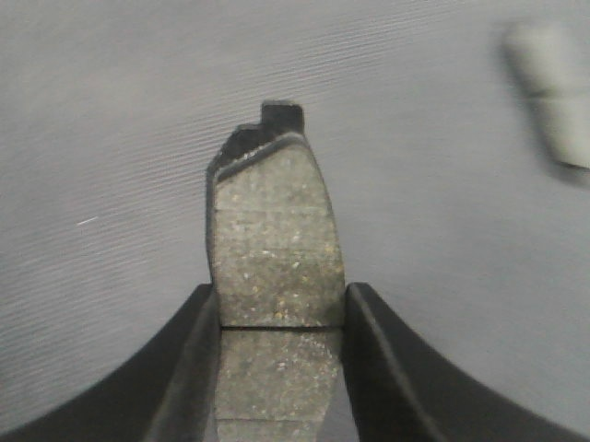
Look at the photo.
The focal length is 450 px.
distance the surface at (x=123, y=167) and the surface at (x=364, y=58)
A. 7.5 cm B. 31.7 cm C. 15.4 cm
C.
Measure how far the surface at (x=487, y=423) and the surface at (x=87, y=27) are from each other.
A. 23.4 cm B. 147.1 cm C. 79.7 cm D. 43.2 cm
A.
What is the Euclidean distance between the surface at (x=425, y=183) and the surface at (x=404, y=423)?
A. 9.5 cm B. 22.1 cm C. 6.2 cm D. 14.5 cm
B.
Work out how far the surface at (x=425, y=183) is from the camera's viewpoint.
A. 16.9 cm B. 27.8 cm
B.
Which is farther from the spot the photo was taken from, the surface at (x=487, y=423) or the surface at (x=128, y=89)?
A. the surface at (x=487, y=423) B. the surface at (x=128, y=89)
B.
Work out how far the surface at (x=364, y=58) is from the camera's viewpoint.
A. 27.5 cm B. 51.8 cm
A.
